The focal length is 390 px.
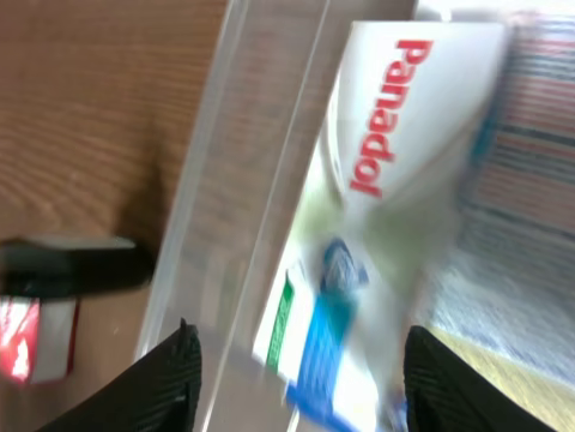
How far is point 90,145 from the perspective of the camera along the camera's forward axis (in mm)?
296

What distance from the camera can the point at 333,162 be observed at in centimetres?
12.1

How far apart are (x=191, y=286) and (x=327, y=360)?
136mm

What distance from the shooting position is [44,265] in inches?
7.81

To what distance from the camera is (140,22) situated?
0.274m

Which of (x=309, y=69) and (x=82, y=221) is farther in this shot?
(x=82, y=221)

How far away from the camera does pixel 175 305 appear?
9.45 inches

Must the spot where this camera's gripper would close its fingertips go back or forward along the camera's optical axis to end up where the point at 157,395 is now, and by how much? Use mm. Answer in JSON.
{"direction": "back", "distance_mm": 21}

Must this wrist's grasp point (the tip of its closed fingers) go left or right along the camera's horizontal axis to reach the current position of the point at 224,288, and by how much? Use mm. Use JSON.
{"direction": "left", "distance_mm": 38}

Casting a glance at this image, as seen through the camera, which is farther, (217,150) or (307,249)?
(217,150)

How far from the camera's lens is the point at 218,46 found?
0.234 m

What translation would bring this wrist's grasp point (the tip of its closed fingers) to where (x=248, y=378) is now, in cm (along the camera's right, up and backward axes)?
(-2.4, -5.2, -11.3)

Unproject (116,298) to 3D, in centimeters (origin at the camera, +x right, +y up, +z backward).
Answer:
(-11.6, -5.6, -26.9)

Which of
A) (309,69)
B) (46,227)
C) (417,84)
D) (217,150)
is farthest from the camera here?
(46,227)

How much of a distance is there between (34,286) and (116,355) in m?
0.093

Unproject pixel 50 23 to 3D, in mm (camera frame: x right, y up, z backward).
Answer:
(-203, 166, -339)

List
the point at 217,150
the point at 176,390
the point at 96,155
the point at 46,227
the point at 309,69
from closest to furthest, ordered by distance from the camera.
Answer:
the point at 176,390 < the point at 309,69 < the point at 217,150 < the point at 96,155 < the point at 46,227

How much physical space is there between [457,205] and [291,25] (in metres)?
0.150

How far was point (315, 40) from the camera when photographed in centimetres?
19.8

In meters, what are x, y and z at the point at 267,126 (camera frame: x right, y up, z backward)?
(-0.010, 0.048, -0.211)

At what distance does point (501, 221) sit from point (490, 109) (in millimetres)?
35

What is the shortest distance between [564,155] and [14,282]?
0.757 ft

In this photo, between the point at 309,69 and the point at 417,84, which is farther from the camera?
the point at 309,69

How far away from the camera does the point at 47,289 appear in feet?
0.657

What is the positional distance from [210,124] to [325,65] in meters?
0.078

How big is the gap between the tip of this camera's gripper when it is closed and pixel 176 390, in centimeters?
2.9

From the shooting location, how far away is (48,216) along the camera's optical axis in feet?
1.055
